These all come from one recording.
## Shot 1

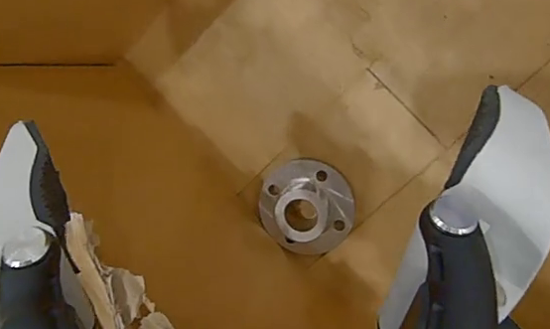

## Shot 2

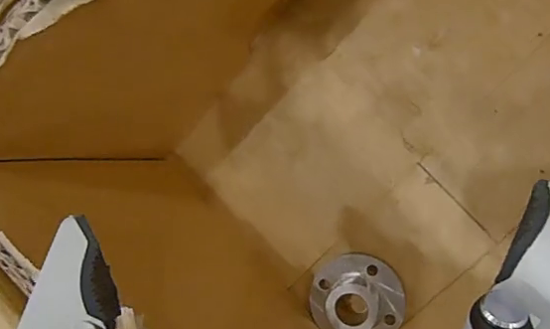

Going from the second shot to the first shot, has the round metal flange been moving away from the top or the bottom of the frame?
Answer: the bottom
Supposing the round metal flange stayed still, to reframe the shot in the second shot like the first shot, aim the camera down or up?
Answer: down
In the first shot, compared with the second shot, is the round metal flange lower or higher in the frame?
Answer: higher
